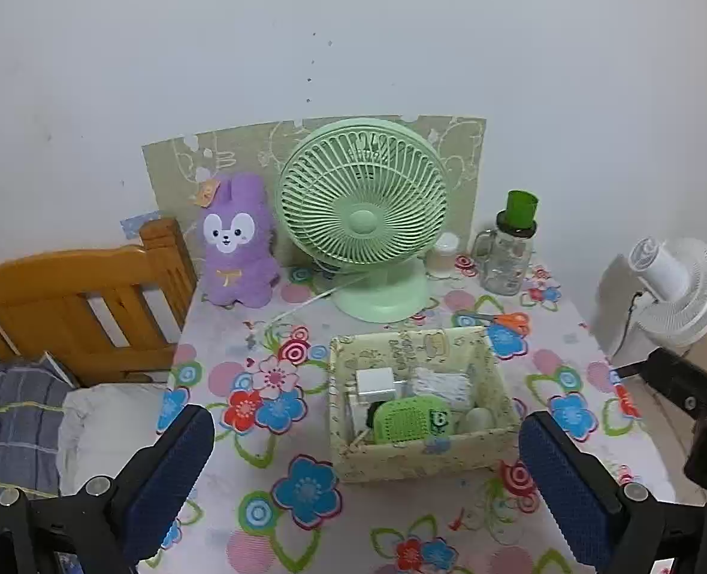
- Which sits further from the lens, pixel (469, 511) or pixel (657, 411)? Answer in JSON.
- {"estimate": "pixel (657, 411)"}
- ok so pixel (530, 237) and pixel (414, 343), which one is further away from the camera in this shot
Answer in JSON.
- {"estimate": "pixel (530, 237)"}
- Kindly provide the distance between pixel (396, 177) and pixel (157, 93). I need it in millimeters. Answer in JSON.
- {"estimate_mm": 426}
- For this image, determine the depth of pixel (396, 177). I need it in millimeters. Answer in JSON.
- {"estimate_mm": 391}
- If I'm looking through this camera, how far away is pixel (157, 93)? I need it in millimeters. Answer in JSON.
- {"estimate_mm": 479}
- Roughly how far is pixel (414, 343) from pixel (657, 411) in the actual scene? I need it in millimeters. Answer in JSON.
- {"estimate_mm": 1462}
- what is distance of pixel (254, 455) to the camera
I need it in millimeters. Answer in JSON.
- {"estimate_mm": 420}
